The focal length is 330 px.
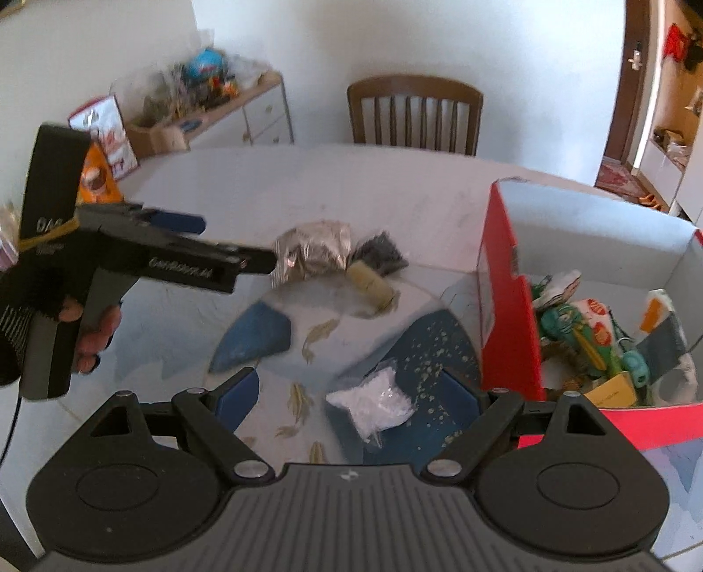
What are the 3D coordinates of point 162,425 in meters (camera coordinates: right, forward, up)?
(-0.052, 0.076, -0.037)

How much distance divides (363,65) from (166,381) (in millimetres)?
1176

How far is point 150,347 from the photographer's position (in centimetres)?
31.0

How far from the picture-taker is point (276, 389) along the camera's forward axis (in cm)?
27.0

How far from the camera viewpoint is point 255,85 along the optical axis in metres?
1.030

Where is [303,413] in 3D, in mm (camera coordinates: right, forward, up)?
(-36, 253, -97)

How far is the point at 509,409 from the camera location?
0.077 metres

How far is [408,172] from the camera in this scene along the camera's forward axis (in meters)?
0.491

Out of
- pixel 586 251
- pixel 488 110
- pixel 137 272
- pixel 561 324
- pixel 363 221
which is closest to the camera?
pixel 137 272

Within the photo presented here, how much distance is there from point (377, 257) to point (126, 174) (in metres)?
0.750

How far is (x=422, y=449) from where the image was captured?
0.223 metres

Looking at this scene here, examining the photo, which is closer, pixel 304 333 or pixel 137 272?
pixel 137 272

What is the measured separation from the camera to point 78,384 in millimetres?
280

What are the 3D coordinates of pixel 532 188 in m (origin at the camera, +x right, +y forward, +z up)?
(0.169, 0.257, 0.096)

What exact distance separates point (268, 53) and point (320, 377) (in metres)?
1.276

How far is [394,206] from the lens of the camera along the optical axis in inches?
17.01

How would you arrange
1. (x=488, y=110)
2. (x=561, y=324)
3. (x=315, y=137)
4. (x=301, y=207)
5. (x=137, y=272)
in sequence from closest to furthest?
1. (x=137, y=272)
2. (x=561, y=324)
3. (x=301, y=207)
4. (x=488, y=110)
5. (x=315, y=137)

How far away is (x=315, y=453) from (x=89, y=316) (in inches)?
7.42

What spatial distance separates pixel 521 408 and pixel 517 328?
11.8cm

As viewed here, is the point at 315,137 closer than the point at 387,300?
No

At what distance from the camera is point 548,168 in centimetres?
105.8

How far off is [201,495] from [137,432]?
0.027 meters

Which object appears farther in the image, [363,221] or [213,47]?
[213,47]
